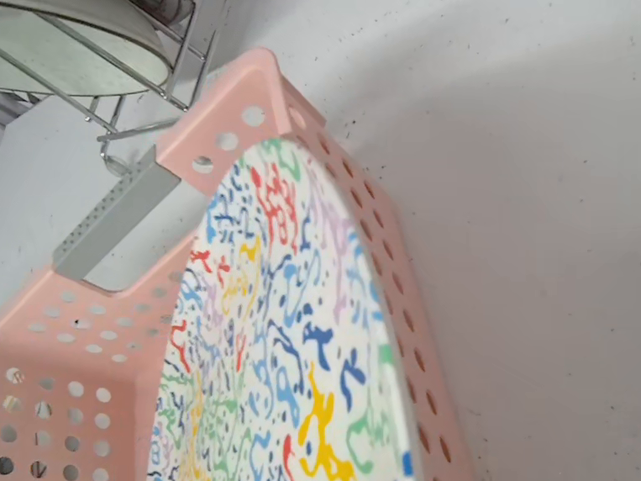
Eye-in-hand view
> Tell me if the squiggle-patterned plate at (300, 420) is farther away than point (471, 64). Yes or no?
no
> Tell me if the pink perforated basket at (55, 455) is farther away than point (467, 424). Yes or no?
yes
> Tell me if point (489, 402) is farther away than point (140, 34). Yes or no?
no
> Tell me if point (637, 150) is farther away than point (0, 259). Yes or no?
no
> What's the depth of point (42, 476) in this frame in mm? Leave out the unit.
257
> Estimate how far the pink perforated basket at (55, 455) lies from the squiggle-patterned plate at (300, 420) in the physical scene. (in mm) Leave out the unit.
201
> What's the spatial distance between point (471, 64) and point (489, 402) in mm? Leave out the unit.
140
